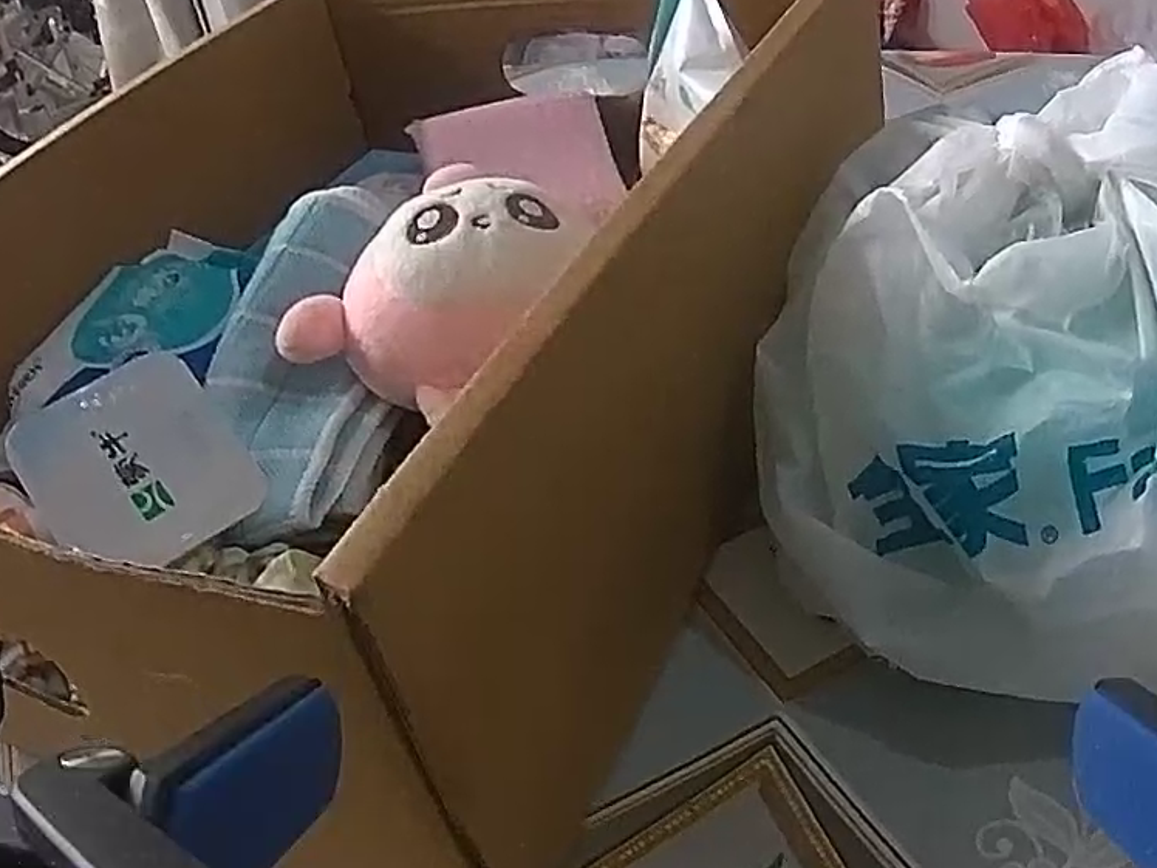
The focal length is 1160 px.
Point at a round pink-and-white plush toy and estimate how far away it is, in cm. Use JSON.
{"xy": [467, 254], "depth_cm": 35.5}
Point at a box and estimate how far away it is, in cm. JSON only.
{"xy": [494, 618], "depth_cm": 21.7}
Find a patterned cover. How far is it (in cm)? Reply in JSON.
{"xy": [854, 826], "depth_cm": 26.3}
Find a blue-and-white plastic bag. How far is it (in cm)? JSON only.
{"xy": [1146, 387], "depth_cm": 24.8}
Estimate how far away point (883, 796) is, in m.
0.269
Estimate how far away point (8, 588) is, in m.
0.216
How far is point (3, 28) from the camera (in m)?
1.521
